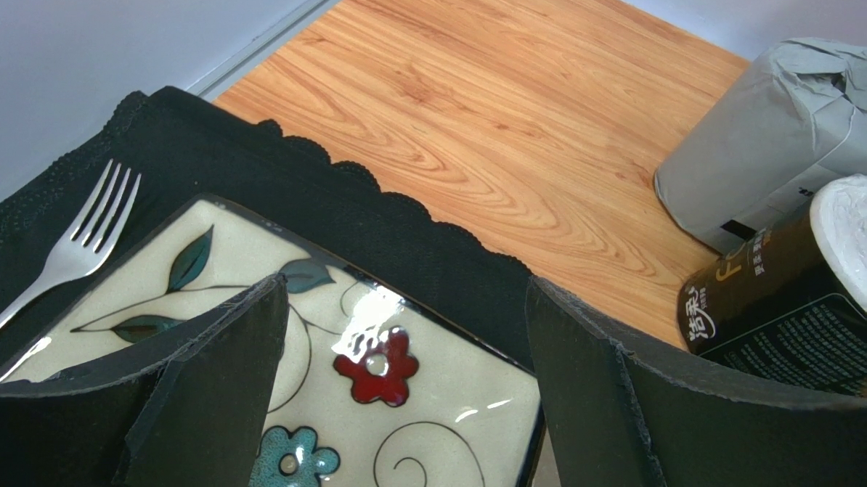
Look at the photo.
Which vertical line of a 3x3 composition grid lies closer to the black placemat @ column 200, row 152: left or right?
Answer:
Left.
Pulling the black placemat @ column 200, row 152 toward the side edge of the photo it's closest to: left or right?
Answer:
Left.
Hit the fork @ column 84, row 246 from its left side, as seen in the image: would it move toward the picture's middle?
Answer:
Yes.
